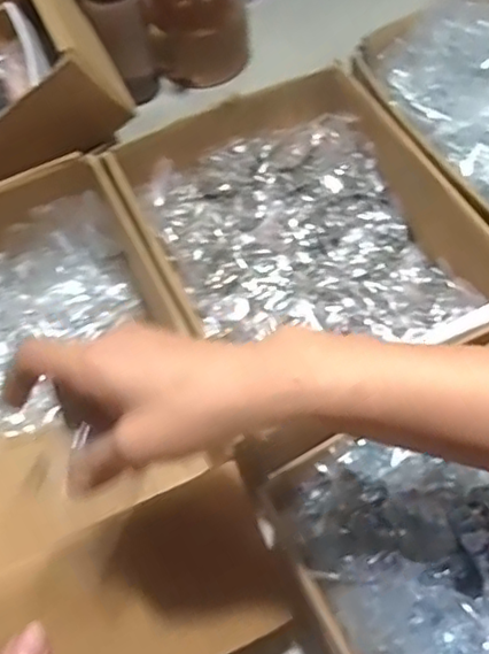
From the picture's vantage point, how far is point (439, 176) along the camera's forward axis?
57.9cm

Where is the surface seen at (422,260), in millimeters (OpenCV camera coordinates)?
(170, -63, 660)

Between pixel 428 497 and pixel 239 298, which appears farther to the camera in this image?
pixel 239 298

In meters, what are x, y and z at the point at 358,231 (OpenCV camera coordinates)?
(0.111, -0.092, 0.676)

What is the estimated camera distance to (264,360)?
0.325 metres

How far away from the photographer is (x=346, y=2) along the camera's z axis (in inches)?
38.37

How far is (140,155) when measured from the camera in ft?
2.155

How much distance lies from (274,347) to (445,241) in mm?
333

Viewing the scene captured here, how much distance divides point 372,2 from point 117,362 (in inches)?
31.74

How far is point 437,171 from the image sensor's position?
58.2 cm

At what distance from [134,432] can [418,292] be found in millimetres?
370

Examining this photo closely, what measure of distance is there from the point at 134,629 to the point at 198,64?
2.037 feet

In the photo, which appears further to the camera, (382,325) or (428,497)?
(382,325)

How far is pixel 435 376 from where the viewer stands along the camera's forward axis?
1.068 ft

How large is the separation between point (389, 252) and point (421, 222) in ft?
0.157

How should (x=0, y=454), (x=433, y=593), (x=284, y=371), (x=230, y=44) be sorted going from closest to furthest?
(x=284, y=371)
(x=433, y=593)
(x=0, y=454)
(x=230, y=44)

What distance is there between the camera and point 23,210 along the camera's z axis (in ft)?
2.120

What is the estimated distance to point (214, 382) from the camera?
0.328 m

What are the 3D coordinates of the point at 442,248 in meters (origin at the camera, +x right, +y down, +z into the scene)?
(0.177, -0.070, 0.620)

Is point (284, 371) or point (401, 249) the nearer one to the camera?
point (284, 371)

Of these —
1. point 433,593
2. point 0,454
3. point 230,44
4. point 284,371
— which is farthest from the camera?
point 230,44

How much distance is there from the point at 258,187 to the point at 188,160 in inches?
2.83

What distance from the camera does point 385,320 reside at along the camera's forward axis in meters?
0.627
